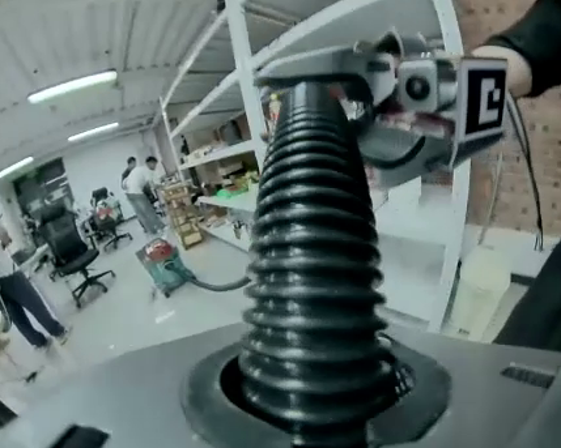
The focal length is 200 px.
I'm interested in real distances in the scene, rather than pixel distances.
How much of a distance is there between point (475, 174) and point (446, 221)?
602 mm

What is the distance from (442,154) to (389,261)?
1.220 metres

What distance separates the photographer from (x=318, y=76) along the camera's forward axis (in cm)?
12.6

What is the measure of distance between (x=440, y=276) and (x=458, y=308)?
26.0 cm

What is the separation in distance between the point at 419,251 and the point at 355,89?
4.399 feet

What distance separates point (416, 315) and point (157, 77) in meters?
4.657

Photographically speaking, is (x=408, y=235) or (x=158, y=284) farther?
(x=158, y=284)

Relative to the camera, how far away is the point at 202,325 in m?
1.290

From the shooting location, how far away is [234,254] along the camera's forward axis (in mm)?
2158

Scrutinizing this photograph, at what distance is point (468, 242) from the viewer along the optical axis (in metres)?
0.900

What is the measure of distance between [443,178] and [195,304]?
2001 mm

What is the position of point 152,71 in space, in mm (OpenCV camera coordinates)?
(-2351, -2615, 2730)

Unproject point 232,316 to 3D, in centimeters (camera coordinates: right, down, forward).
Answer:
(-34.6, 63.9, 131.5)

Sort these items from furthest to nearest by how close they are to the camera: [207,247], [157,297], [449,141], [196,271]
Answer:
[207,247] > [196,271] > [157,297] > [449,141]

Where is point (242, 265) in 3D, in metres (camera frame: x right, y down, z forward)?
(-0.368, 0.401, 1.906)

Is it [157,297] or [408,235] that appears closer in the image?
[408,235]

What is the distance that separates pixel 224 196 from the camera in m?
1.954

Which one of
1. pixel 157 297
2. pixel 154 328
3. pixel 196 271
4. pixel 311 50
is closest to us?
pixel 311 50

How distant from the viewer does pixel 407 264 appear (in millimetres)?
1066

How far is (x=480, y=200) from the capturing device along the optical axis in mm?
852

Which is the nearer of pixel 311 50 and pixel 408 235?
pixel 408 235

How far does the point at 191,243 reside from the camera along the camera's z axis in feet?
8.634

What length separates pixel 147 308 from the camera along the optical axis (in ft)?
5.195
